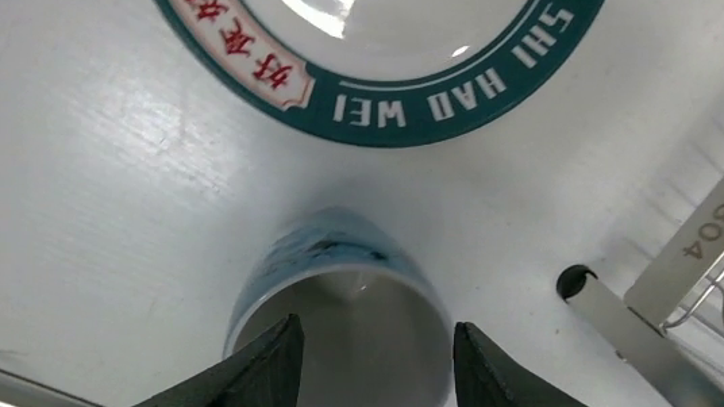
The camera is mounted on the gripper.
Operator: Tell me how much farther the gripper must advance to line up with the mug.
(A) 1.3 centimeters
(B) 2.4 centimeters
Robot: (B)
